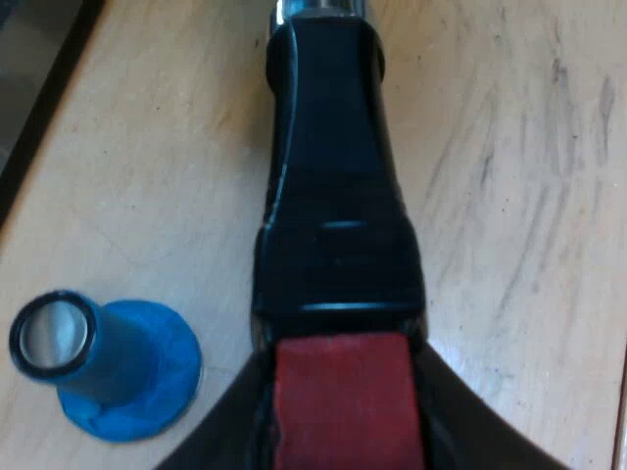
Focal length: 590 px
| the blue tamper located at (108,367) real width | 4.6 cm. |
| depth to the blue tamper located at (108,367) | 17.0 cm. |
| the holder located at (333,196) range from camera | 9.9 cm. |
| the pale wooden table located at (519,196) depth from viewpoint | 24.3 cm. |
